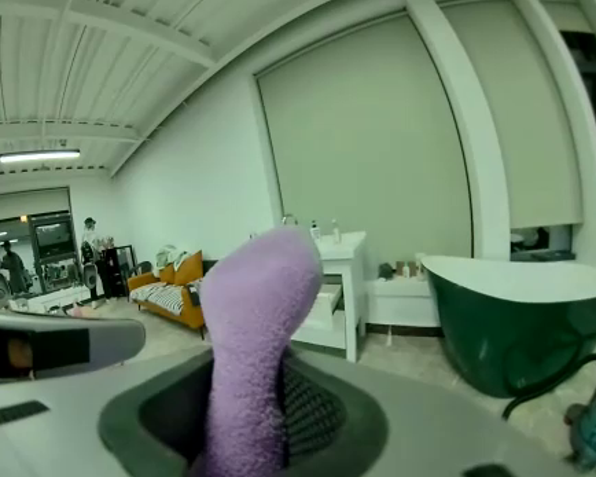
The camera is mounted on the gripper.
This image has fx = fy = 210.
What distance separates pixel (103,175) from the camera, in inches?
123
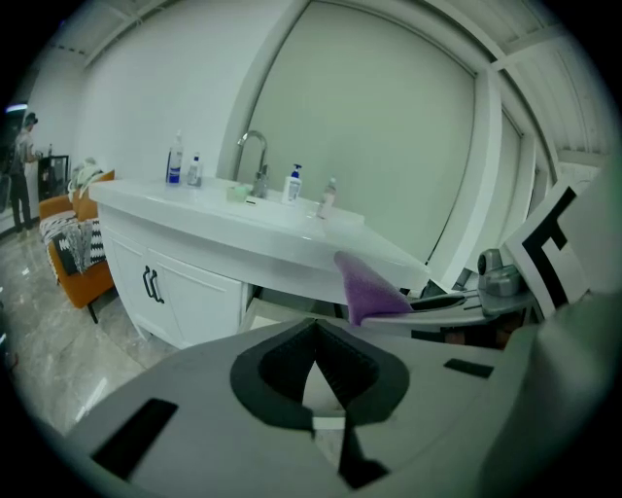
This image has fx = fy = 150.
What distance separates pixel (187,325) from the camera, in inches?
14
